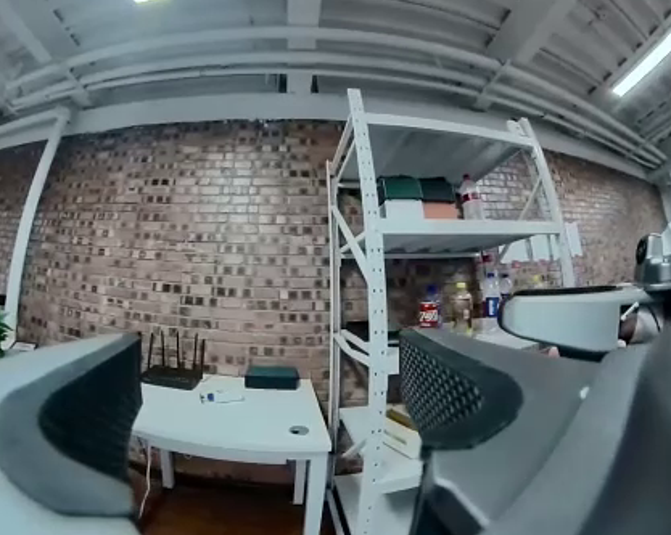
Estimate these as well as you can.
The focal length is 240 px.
Tell me the distance from the viewpoint to the spot at pixel column 354, row 280. Answer in a sentence. Answer: Its depth is about 1357 mm.
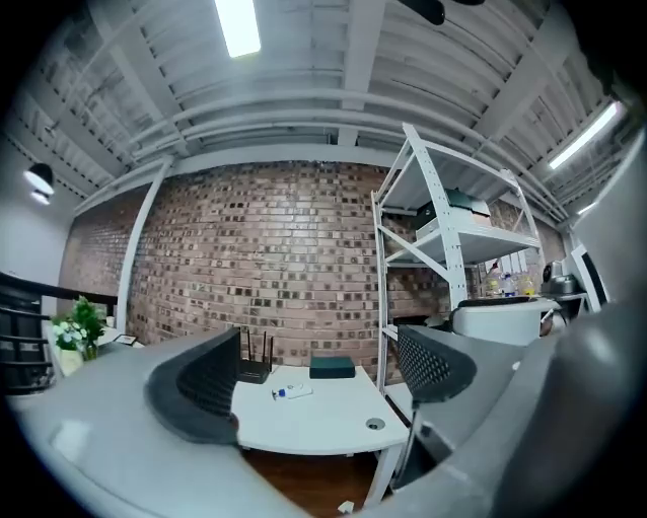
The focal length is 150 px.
Tell me the distance from the viewpoint to the spot at pixel column 254, row 312. Answer in a sentence. Answer: Its depth is about 889 mm.
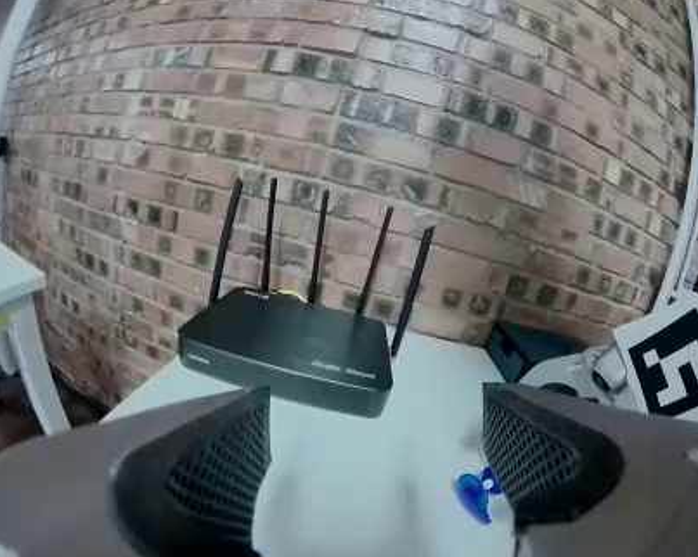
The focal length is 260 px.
Tell me the distance from the viewpoint to the spot at pixel column 522, row 346. Answer in a sentence. Answer: Its depth is about 371 mm.
